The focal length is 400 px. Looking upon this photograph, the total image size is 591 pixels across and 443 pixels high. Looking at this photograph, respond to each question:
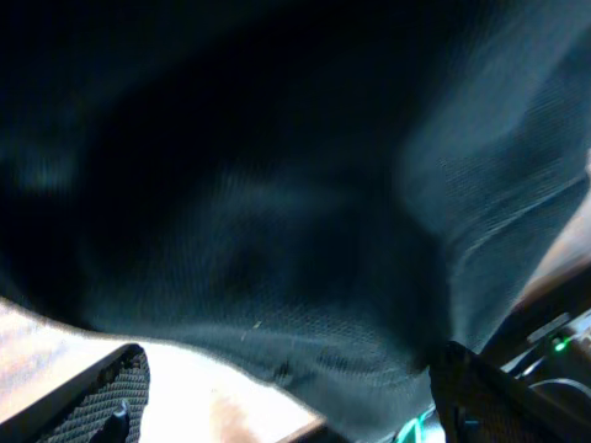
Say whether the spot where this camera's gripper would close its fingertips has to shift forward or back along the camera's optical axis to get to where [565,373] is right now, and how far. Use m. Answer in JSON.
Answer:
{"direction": "forward", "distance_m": 0.221}

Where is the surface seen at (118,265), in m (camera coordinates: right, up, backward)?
(-0.040, -0.010, -0.090)

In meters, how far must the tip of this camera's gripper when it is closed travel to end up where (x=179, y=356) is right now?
0.063

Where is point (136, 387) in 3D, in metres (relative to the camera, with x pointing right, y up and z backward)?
(-0.036, -0.038, -0.091)

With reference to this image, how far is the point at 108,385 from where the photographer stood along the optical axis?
3.03 inches

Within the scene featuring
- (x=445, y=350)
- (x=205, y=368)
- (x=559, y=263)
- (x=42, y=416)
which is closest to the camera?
(x=42, y=416)

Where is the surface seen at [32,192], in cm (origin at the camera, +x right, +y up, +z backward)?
(-5.2, 0.6, -7.8)

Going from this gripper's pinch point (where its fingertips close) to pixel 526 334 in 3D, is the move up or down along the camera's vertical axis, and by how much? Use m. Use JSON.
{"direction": "down", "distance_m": 0.056}

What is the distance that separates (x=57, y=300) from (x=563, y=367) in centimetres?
36.7

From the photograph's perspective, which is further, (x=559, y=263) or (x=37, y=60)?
(x=559, y=263)

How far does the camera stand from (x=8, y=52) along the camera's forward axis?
6.4cm

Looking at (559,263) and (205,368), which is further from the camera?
(559,263)

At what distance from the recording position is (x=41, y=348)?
0.106 metres

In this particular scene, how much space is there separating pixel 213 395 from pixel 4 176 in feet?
0.426

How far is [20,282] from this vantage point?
0.281 ft

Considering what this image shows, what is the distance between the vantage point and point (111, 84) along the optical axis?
7.5 centimetres

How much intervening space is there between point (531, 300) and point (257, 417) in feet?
0.826

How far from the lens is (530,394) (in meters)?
0.067

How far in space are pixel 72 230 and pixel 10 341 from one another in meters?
0.040

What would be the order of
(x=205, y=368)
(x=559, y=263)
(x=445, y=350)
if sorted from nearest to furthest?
(x=445, y=350) → (x=205, y=368) → (x=559, y=263)

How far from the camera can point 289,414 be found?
0.752 ft

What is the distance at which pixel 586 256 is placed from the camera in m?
0.336

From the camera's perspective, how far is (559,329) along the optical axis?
32.3 centimetres

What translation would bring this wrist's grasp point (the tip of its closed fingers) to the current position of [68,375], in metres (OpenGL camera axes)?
(-0.066, -0.013, -0.023)

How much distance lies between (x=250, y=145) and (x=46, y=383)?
9.4 centimetres

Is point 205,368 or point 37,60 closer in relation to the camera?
point 37,60
